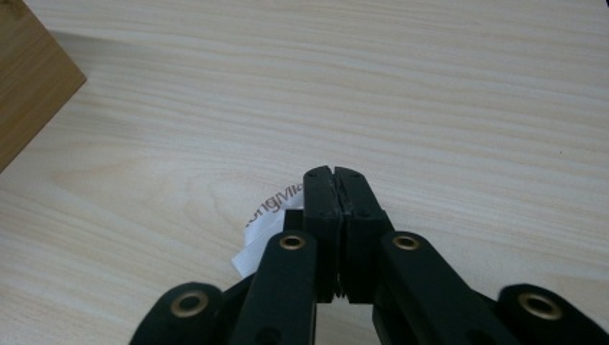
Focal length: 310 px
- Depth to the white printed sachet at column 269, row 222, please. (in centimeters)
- approx. 9.6 cm
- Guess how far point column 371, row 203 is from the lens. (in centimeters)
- approx. 8.3 cm
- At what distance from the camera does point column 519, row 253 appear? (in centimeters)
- approx. 13.3 cm
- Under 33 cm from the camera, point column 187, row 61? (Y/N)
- Y
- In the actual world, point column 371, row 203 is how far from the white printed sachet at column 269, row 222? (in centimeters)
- approx. 3.2 cm
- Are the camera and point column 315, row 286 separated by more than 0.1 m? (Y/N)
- N
